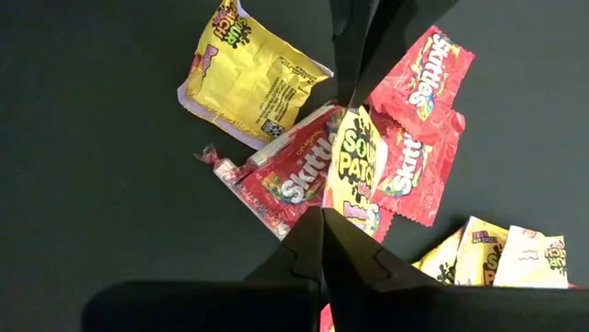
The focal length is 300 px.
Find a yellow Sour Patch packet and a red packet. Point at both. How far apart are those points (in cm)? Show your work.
Yellow Sour Patch packet: pixel (485, 235), depth ≈ 21.2 cm
Red packet: pixel (414, 95), depth ≈ 19.9 cm
Gap across the image ≈ 11.2 cm
Depth gap = 21.2 - 19.9 = 1.3 cm
Straight-line distance = √(gap across the image² + depth gap²) = √(11.2² + 1.3²) = 11.3 cm
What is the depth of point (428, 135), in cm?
20.2
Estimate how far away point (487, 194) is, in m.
0.224
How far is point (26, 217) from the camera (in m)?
0.162
